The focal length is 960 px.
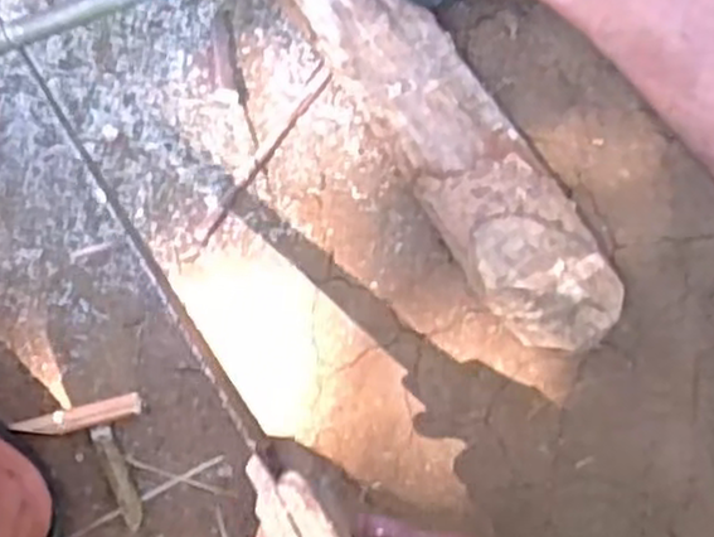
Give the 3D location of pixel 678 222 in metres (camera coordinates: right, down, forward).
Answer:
(0.198, -0.029, 0.612)

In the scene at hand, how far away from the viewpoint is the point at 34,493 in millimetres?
507

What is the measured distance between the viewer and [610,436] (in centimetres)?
62.5

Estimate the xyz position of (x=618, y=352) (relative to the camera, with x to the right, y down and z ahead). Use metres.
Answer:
(0.161, 0.051, 0.618)

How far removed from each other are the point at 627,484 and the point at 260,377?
24.2 centimetres

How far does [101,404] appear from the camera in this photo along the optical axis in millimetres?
549

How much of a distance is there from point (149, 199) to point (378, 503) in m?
0.228

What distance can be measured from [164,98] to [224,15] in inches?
2.34

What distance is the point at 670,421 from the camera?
0.633m

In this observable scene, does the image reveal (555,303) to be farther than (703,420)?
No

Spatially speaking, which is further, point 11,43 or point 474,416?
point 474,416

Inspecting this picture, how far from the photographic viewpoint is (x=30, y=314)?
539mm

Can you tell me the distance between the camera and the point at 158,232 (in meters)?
0.546

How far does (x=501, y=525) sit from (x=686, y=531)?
121mm

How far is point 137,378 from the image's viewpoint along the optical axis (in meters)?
0.561

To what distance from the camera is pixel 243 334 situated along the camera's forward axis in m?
0.568

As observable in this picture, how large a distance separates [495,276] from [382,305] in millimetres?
76

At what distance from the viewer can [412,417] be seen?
595 millimetres

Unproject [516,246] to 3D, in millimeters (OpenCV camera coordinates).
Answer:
(87, -13, 536)

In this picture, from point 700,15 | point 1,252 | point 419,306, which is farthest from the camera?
point 419,306

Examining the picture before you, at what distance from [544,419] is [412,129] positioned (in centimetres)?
20.9

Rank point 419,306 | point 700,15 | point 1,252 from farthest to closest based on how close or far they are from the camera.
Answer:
point 419,306
point 1,252
point 700,15
